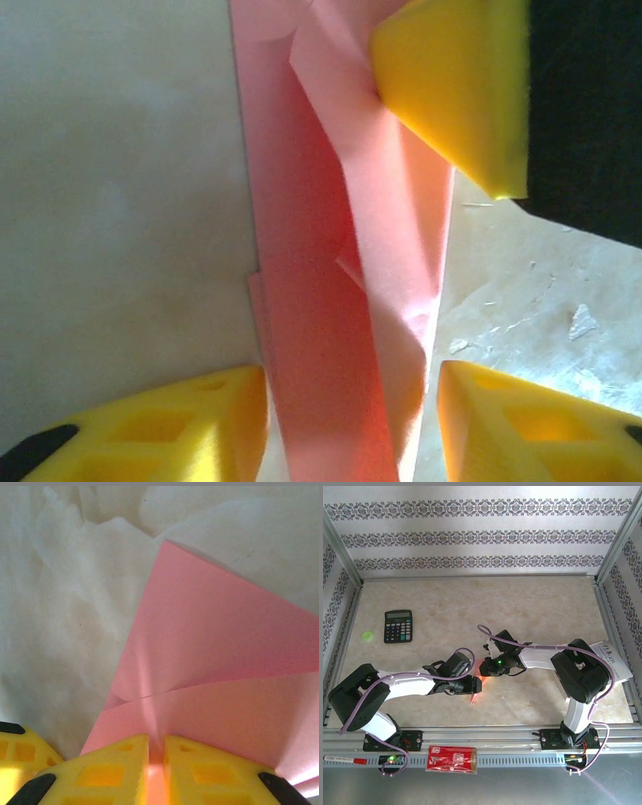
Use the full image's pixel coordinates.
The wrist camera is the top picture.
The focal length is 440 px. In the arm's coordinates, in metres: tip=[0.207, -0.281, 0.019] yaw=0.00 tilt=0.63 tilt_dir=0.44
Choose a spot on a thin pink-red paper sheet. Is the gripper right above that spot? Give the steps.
Thin pink-red paper sheet: at (321, 286)
Going straight down, the gripper lands at: (333, 368)
Gap right in the picture ≈ -0.002 m
Gap up in the picture ≈ 0.020 m
Picture right, in the arm's axes = (cos(yaw), sin(yaw)) = (cos(0.00), sin(0.00)) = (1.000, 0.000)
Picture up, in the arm's axes = (-sin(yaw), cos(yaw)) = (0.000, 1.000)
Move = gap right · picture right + gap up · picture up = -0.002 · (1.000, 0.000) + 0.020 · (0.000, 1.000) = (-0.002, 0.020) m
Target = tip + move = (0.207, -0.281) + (-0.002, 0.020) = (0.205, -0.261) m
Distance to move = √((-0.002)² + 0.020²) = 0.02010 m
Lined up (within 0.02 m)? 0.02010 ≥ 0.02, so no
